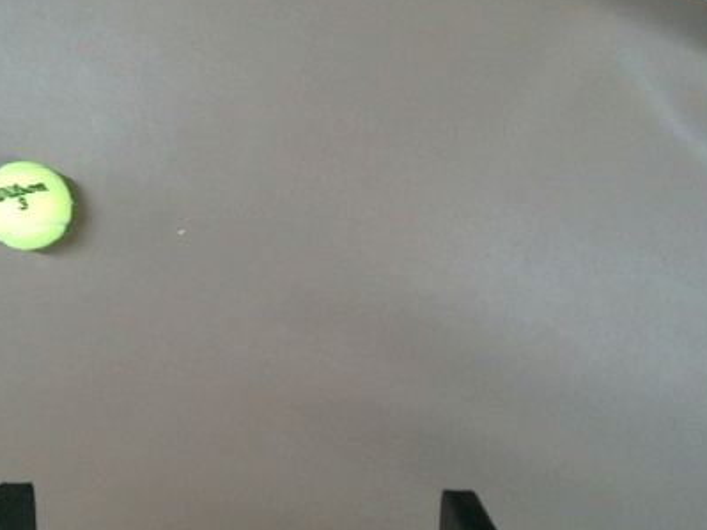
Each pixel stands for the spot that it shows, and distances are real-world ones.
The distance from the spot at column 32, row 124 to the spot at column 622, row 66 is 19.9 inches.
The depth at the spot at column 307, row 15 is 22.6 inches.
The camera sees the spot at column 32, row 124 at a depth of 21.4 inches.
